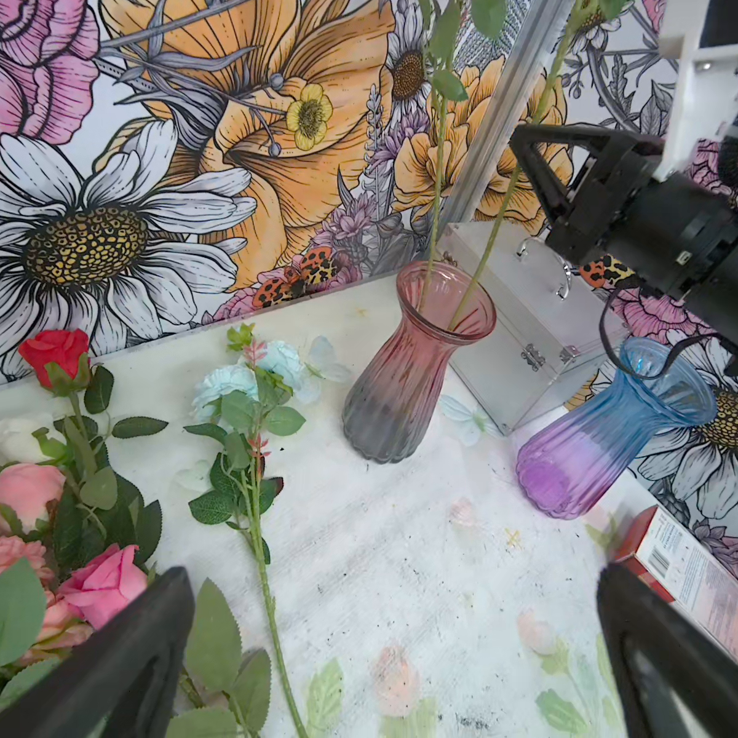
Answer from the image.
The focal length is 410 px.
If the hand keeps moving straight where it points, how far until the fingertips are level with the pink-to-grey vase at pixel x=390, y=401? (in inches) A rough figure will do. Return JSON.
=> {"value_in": 12}
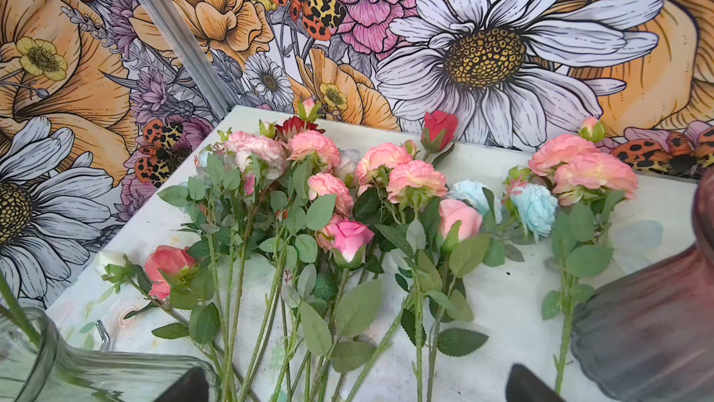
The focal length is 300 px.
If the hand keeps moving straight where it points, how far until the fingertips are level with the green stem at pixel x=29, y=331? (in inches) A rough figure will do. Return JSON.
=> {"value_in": 3}
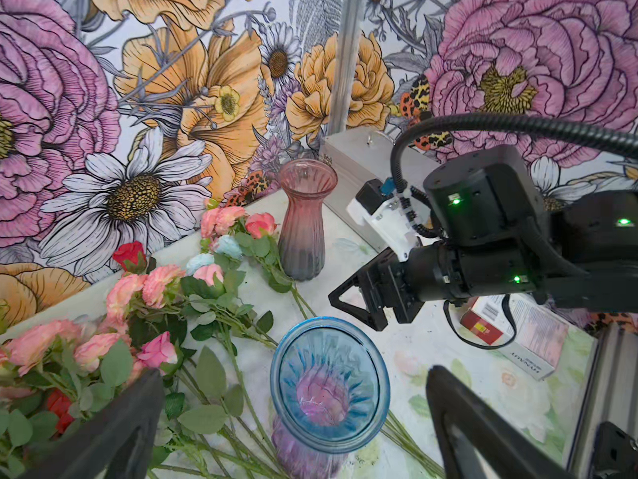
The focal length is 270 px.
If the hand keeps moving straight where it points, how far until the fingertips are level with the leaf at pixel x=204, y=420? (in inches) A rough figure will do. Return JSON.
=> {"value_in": 6}
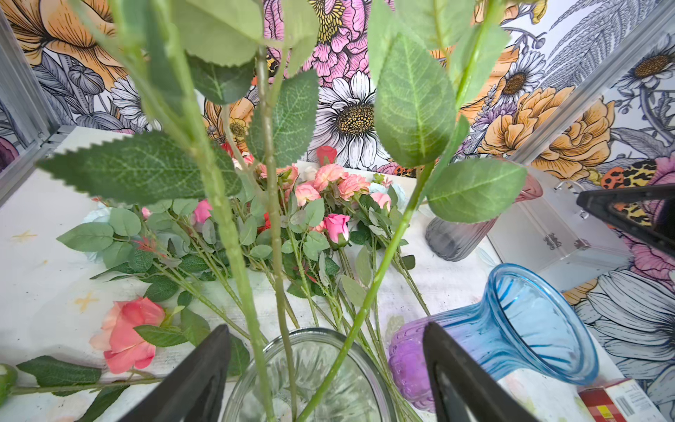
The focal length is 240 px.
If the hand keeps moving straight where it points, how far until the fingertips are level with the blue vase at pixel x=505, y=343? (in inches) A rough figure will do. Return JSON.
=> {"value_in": 3}
